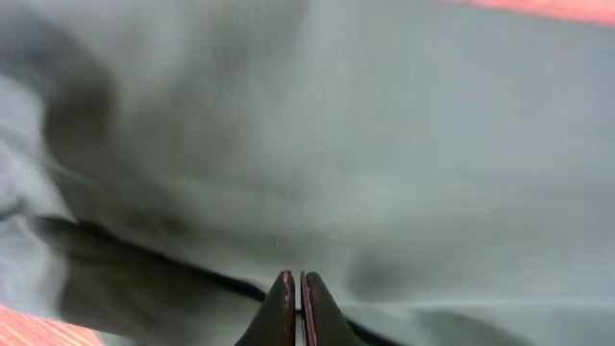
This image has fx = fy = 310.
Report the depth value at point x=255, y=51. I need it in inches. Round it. 6 inches
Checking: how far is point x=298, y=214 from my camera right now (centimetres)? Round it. 17 centimetres
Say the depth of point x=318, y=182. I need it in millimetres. 165 millimetres
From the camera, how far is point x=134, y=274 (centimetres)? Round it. 22 centimetres
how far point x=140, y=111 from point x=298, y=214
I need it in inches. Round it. 5 inches
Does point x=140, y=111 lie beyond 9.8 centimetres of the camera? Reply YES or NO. YES
